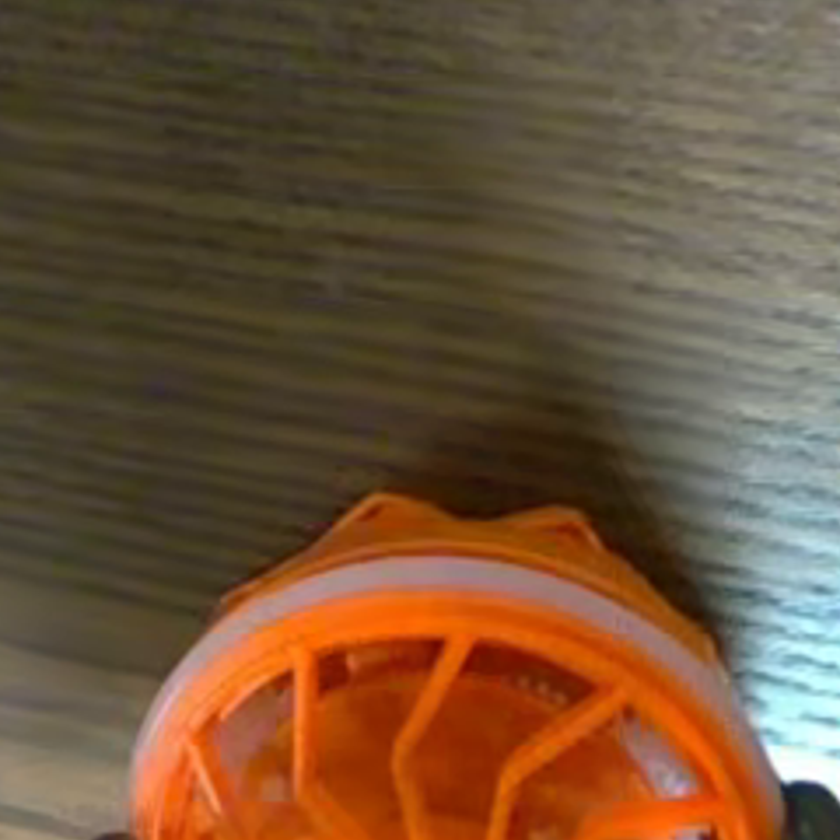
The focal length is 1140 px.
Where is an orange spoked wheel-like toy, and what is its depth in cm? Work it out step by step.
Position in the image: (463, 813)
Opposite edges: (134, 801), (778, 801)
Apparent size = 778 - 134 = 644 px
Real size ≈ 4.9 cm
Depth = focal length · real size / apparent size = 1140 · 4.9 / 644 = 8.7 cm
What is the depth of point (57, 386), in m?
0.102
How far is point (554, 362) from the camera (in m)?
0.097
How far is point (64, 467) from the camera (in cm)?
10.4
